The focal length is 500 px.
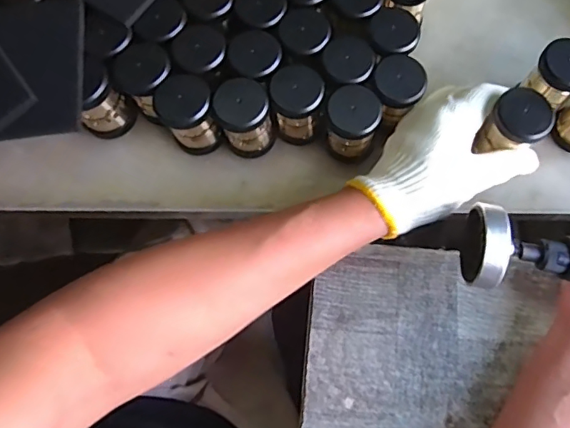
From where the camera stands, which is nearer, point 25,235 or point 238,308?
point 238,308

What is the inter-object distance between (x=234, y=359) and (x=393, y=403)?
0.234 m

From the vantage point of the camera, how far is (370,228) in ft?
1.250

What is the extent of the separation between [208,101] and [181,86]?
0.085ft

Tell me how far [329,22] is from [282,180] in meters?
0.146

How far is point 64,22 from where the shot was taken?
423mm

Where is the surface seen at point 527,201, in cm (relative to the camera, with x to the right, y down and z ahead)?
(22.4, -1.2, 44.1)

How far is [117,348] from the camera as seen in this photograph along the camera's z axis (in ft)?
1.125

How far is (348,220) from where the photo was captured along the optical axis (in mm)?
373

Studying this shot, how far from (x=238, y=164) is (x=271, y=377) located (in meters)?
0.273

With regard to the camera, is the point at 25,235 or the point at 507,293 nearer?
the point at 507,293

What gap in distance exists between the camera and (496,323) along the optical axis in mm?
416

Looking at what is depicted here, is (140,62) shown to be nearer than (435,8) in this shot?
Yes

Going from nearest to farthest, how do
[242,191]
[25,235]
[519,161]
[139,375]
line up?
[139,375]
[519,161]
[242,191]
[25,235]

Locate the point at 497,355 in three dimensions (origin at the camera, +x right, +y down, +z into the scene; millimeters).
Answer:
(176, 115, 412)

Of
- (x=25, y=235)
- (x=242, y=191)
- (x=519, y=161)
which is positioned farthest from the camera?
(x=25, y=235)

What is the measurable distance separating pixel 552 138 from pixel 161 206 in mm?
372

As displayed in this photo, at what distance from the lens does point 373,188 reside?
1.251ft

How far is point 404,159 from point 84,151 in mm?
293

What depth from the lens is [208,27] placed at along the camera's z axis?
42.4 cm

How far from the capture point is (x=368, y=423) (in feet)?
1.348

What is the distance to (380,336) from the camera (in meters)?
0.424

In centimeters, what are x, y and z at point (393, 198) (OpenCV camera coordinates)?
(8.4, -1.3, 37.6)
